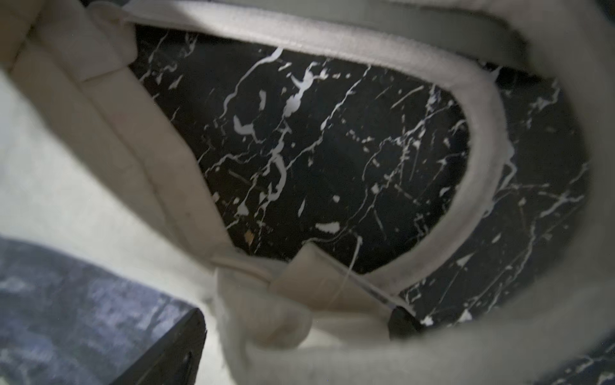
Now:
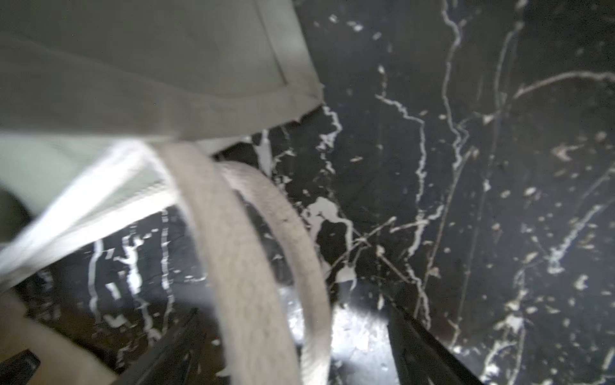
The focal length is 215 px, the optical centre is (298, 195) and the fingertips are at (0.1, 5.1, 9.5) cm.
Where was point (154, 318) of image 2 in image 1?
[289, 147]
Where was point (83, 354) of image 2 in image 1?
[179, 141]
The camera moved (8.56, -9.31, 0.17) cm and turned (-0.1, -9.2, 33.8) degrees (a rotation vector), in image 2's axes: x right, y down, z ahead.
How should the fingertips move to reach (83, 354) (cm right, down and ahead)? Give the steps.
In image 1: (179, 141)
Lens distortion: small, but non-square pixels can throw off triangulation
Depth by eye: about 14.4 cm
Right of the camera: about -14.4 cm
Down from the camera: about 10.0 cm
Offset = (right, down, depth) - fingertips = (-14.4, 10.0, 14.4) - (0.1, 5.1, 9.5) = (-14.5, 4.9, 4.9) cm
Is that point where the fingertips would close? no
